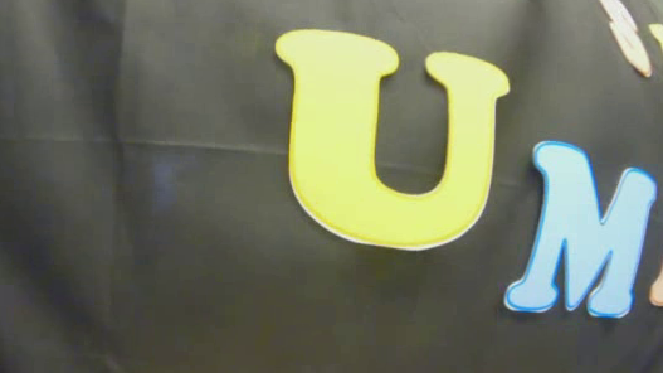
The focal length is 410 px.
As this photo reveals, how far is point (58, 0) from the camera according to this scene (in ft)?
1.521

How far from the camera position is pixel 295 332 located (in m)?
0.566

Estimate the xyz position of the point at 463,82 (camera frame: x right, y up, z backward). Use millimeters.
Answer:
(216, 177, -576)

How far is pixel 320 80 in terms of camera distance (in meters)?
0.545

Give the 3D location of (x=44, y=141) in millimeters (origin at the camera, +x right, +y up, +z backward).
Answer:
(-405, 90, -473)

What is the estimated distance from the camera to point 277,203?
0.547m

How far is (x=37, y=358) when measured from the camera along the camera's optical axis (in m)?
0.488

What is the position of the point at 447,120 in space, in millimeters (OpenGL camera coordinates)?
(181, 112, -581)

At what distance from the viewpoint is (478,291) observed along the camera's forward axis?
24.11 inches

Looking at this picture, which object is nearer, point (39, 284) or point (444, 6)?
point (39, 284)

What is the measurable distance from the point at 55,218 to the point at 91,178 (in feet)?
0.306

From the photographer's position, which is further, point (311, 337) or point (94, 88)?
point (311, 337)

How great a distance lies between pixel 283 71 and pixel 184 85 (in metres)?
0.139

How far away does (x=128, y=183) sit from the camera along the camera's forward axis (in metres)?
0.507

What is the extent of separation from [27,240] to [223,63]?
0.430m

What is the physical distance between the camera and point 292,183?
1.793 ft

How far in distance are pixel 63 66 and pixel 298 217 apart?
42.7cm

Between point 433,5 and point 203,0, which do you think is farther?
point 433,5

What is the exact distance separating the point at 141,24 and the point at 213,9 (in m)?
0.107

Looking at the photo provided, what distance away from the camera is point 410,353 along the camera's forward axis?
1.982ft

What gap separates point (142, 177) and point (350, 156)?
11.43 inches
